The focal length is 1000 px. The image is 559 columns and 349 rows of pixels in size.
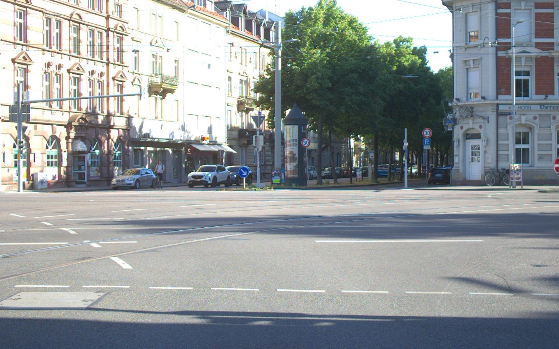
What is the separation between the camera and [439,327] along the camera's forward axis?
28.9 ft

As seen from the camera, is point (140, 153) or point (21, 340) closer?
point (21, 340)

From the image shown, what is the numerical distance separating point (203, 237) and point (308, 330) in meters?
8.98

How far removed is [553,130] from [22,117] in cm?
3089

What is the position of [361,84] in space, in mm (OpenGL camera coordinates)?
(5803, 5951, -69135)

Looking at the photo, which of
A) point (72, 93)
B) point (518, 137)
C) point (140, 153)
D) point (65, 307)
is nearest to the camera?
point (65, 307)

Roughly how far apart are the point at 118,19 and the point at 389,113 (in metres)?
21.3

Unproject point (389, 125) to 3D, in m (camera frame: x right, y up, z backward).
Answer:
(8.82, 3.55, -78.84)

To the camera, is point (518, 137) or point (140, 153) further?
point (140, 153)

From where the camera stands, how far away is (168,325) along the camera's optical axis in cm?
870

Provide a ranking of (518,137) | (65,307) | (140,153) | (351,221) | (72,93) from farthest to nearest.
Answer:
(140,153)
(72,93)
(518,137)
(351,221)
(65,307)

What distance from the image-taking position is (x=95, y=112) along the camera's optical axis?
70.0 metres

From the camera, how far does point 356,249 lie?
15.8 metres

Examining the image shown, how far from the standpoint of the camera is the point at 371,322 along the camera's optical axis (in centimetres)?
899

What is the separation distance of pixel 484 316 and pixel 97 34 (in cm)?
6420

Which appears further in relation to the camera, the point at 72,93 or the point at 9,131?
the point at 72,93

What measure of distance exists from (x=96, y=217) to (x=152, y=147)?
5578 cm

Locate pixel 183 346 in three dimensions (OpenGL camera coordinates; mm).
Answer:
(-746, -1377, -7877)

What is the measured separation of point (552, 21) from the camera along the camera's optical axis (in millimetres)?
57503

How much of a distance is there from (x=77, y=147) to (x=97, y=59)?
22.9 ft

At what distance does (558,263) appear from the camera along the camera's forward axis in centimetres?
1408

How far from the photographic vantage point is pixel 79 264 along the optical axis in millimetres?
13156

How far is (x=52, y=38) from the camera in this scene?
64.5 meters
